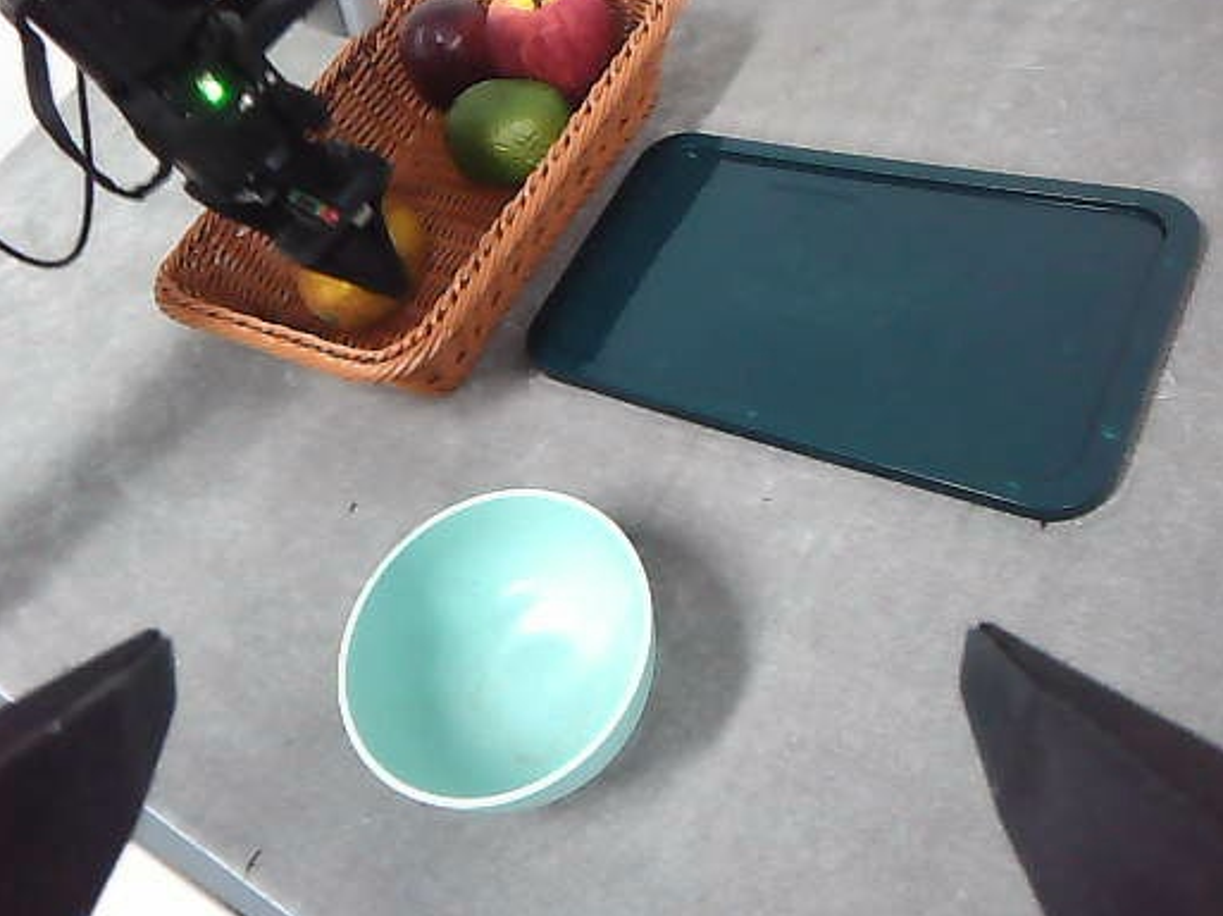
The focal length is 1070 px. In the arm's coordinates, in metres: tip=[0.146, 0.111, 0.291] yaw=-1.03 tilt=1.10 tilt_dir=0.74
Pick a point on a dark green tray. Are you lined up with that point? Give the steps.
Dark green tray: at (871, 318)
Spot straight below the gripper: below the image
Error right in the image ≈ 0.043 m
Error up in the image ≈ 0.274 m
Image right, in the arm's axes = (cos(yaw), sin(yaw)) = (cos(-1.03), sin(-1.03)) = (0.515, -0.857)
Image up, in the arm's axes = (-sin(yaw), cos(yaw)) = (0.857, 0.515)
Move = error right × image right + error up × image up = 0.043 × (0.515, -0.857) + 0.274 × (0.857, 0.515) = (0.257, 0.104) m
Target = tip + move = (0.146, 0.111) + (0.257, 0.104) = (0.403, 0.215) m
Length of the move = √(0.257² + 0.104²) = 0.277 m
Lined up (within 0.02 m)? 0.277 ≥ 0.02, so no
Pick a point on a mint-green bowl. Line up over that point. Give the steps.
Mint-green bowl: at (497, 652)
Spot straight below the gripper: below the image
Error right in the image ≈ -0.127 m
Error up in the image ≈ 0.143 m
Image right, in the arm's axes = (cos(yaw), sin(yaw)) = (cos(-1.03), sin(-1.03)) = (0.515, -0.857)
Image up, in the arm's axes = (-sin(yaw), cos(yaw)) = (0.857, 0.515)
Move = error right × image right + error up × image up = -0.127 × (0.515, -0.857) + 0.143 × (0.857, 0.515) = (0.057, 0.182) m
Target = tip + move = (0.146, 0.111) + (0.057, 0.182) = (0.203, 0.293) m
Length of the move = √(0.057² + 0.182²) = 0.191 m
Already lined up (within 0.02 m)? 0.191 ≥ 0.02, so no
